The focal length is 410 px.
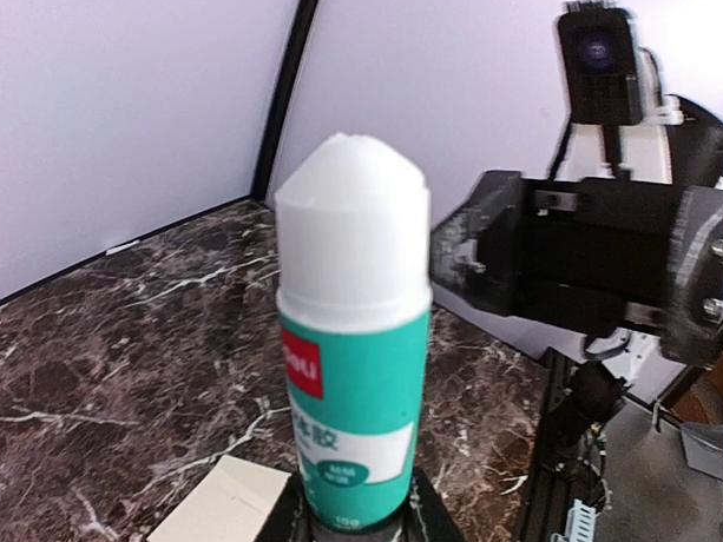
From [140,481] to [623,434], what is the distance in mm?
743

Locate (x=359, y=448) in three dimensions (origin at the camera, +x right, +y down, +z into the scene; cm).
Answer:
(0.0, 3.0, 6.5)

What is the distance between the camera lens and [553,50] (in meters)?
0.544

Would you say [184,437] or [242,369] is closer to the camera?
[184,437]

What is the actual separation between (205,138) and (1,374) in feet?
1.738

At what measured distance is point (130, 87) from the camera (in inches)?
19.18

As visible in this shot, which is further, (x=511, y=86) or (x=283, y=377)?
(x=511, y=86)

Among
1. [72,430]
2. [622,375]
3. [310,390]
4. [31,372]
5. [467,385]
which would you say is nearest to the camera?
[310,390]

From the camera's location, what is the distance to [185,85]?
0.579 meters

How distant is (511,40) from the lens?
0.572m

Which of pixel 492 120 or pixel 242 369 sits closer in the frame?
pixel 242 369

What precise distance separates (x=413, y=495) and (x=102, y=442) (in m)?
0.402

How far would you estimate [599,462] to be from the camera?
1.658ft

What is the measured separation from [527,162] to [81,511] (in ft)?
2.560

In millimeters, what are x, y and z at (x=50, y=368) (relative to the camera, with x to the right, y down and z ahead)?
(-369, 116, 372)

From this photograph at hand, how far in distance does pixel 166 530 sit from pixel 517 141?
72.9 cm

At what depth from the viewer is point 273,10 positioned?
64.5cm

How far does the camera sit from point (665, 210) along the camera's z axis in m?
0.120

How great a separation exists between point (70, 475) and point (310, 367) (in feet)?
1.336

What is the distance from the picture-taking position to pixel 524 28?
0.552m

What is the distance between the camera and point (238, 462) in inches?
14.91

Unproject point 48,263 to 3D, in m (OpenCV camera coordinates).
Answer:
(-0.477, -0.012, 0.491)

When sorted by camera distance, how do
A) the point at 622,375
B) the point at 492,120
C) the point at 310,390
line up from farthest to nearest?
the point at 492,120 > the point at 622,375 > the point at 310,390
